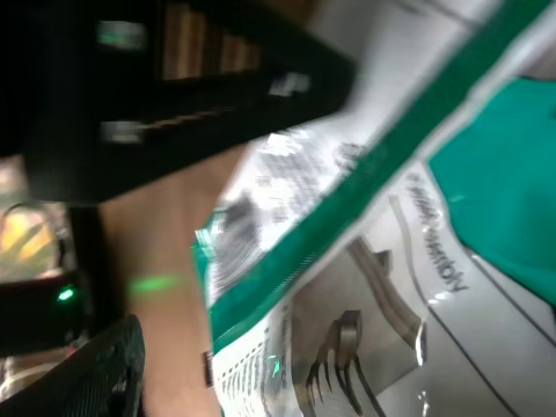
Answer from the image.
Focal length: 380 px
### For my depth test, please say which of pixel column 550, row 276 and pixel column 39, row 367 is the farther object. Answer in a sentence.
Ranking pixel column 550, row 276 and pixel column 39, row 367 by depth, the farther comes out as pixel column 39, row 367.

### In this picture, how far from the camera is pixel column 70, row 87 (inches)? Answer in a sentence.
The camera sees pixel column 70, row 87 at a depth of 2.9 in.

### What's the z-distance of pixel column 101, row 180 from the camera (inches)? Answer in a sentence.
In this image, the depth of pixel column 101, row 180 is roughly 3.4 in.

